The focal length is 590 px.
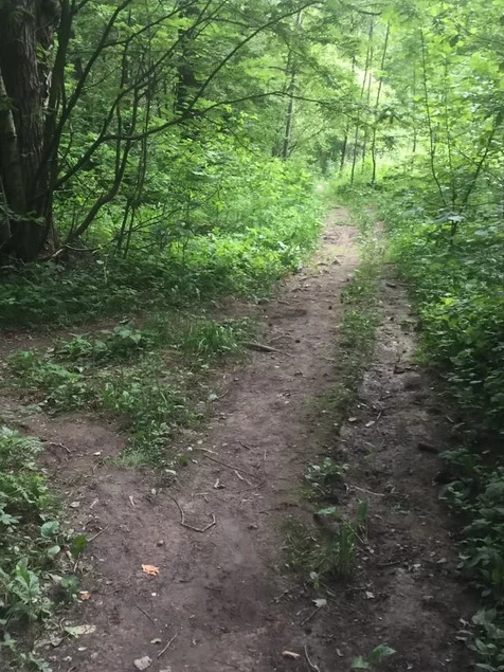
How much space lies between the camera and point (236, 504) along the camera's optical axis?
14.3 feet

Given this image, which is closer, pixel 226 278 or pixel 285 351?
pixel 285 351

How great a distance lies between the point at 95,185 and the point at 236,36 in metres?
3.16

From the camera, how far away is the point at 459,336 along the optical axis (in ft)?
19.9

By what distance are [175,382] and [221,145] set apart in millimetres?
6973

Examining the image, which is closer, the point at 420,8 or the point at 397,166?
the point at 420,8

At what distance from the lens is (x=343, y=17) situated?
7.02 meters

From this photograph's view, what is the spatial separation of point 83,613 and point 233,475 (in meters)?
1.65

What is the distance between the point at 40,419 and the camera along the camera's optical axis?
4.96 metres

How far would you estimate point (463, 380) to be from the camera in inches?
214

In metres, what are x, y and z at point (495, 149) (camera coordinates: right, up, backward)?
(3.10, 2.40, -7.70)

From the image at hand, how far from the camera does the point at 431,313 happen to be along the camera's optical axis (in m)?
7.09

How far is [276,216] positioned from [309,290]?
167 inches

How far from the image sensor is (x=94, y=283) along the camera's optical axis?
7.87m

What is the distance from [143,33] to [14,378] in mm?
4927

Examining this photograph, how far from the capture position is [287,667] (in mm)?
3120

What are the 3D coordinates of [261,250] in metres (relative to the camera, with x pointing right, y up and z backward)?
(0.15, 1.52, -10.39)

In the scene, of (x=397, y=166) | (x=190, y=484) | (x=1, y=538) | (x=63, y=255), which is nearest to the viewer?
(x=1, y=538)

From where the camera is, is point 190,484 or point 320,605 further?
point 190,484

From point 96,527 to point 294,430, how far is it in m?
2.00

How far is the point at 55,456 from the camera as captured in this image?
14.8ft

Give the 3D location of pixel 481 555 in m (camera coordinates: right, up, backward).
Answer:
(1.32, -1.27, -3.59)

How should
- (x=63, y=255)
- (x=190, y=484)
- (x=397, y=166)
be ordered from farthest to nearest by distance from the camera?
(x=397, y=166) → (x=63, y=255) → (x=190, y=484)
